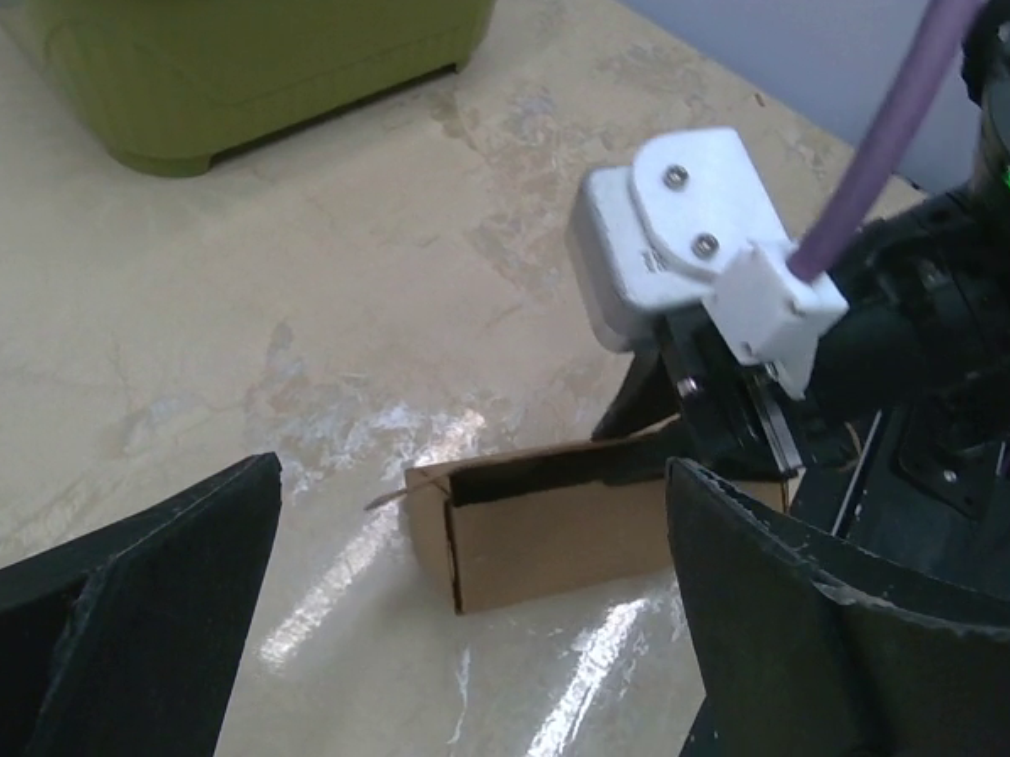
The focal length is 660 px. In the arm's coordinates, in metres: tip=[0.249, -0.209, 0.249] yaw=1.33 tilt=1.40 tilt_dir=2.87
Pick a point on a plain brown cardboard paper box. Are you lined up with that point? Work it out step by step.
Plain brown cardboard paper box: pixel (512, 528)
Where the gripper would land if lowered straight down: (402, 639)
Offset right in the picture ~ 0.040 m
Offset up in the picture ~ 0.033 m
Picture right, in the arm's axes = (cos(yaw), sin(yaw)) = (cos(1.33), sin(1.33)) = (0.238, 0.971)
Picture up, in the arm's axes = (-sin(yaw), cos(yaw)) = (-0.971, 0.238)
Move = offset right * picture right + offset up * picture up = 0.040 * (0.238, 0.971) + 0.033 * (-0.971, 0.238) = (-0.023, 0.047) m
Goal = tip + move = (0.249, -0.209) + (-0.023, 0.047) = (0.226, -0.162) m
Length of the move = sqrt((-0.023)**2 + 0.047**2) = 0.052 m
Lined up (within 0.02 m)? 0.052 >= 0.02, so no
